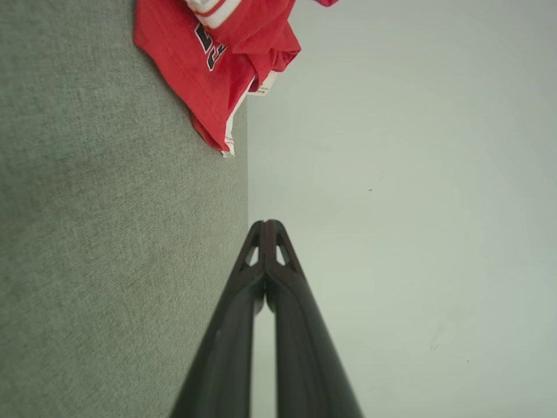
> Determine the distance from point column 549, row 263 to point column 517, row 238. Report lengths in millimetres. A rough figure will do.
roughly 86 mm
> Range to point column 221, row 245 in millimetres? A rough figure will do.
roughly 337 mm
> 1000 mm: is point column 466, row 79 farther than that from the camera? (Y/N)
N
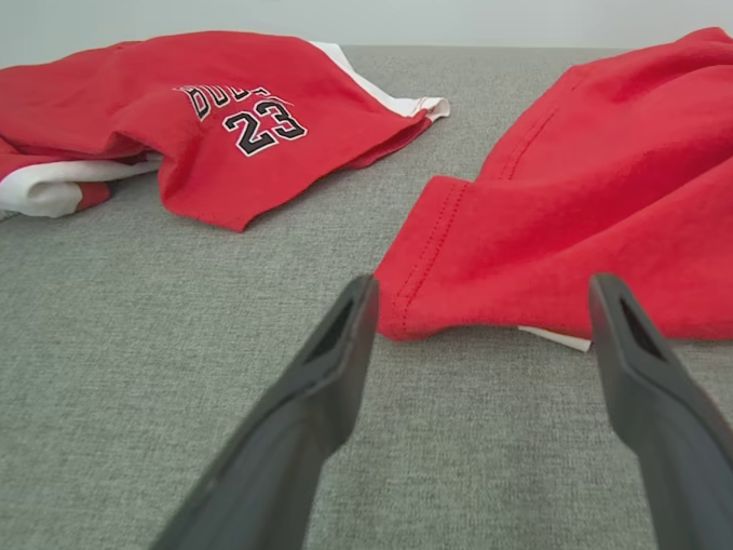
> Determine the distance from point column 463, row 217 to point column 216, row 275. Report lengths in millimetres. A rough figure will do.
roughly 104 mm
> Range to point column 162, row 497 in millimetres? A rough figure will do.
roughly 171 mm
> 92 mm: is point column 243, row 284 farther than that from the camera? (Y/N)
Y
